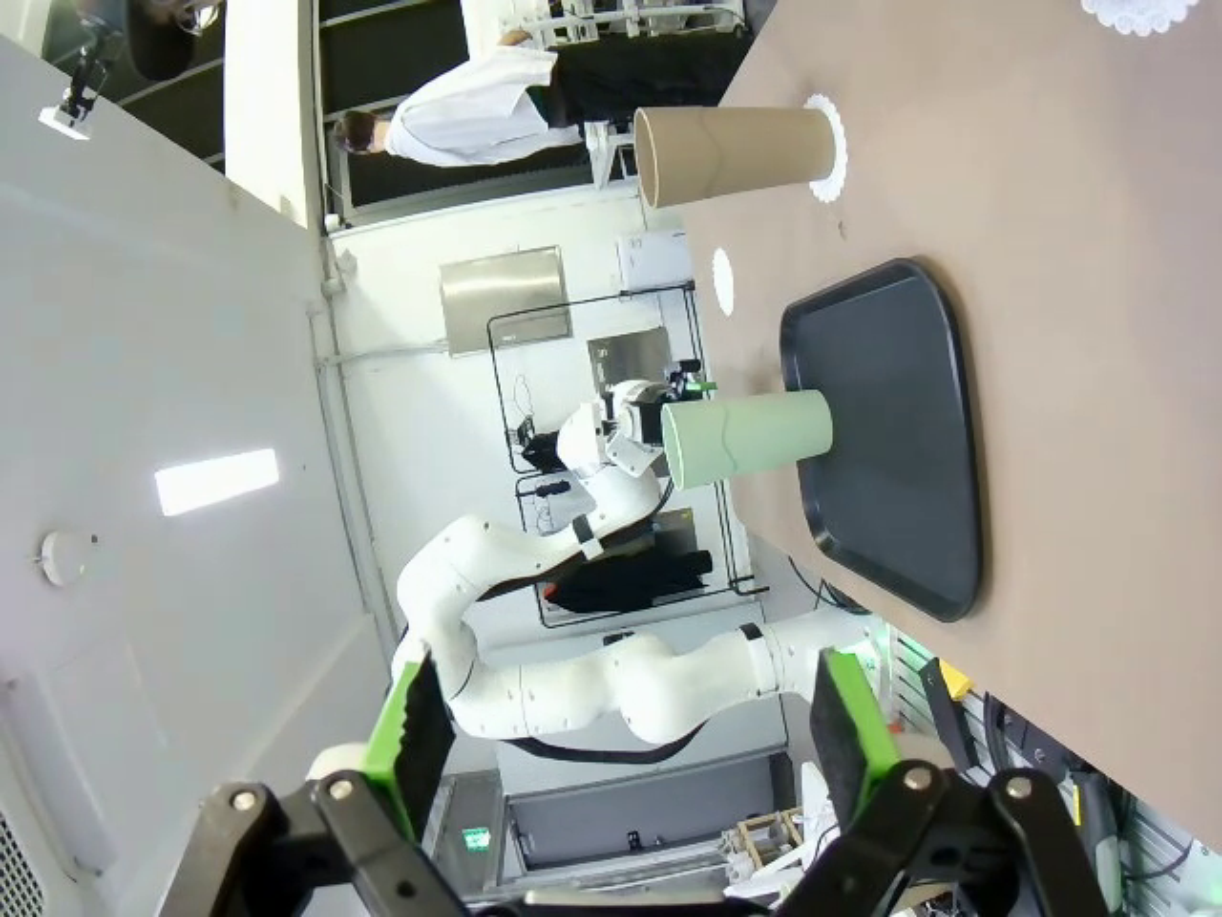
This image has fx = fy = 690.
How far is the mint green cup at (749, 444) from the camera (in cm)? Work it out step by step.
Real size ≈ 6.9 cm
Edges: (739, 401), (756, 471)
Size in pixels = sqrt((756 - 739)^2 + (471 - 401)^2) = 72 px
Depth = focal length * real size / size in pixels = 690 * 6.9 / 72 = 66.1 cm
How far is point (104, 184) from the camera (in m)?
1.850
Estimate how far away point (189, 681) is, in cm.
210.2
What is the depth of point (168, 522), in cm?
218.8
